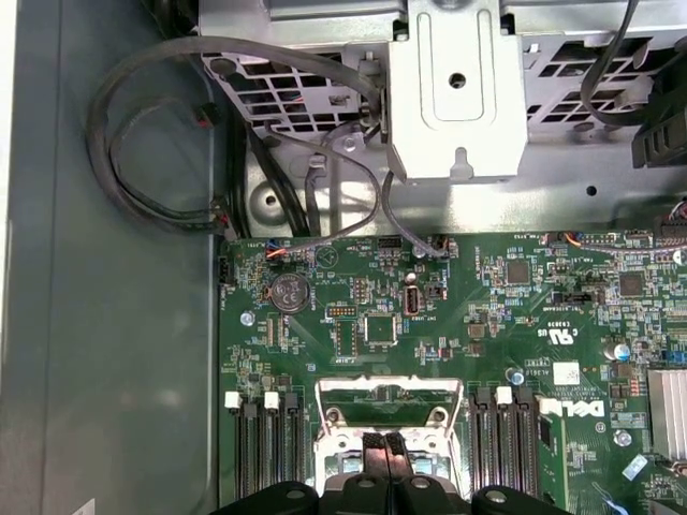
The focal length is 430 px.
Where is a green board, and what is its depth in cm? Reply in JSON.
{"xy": [532, 305], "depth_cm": 22.4}
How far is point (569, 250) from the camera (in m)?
0.225
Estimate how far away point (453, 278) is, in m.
0.228
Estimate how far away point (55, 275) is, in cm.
11.7
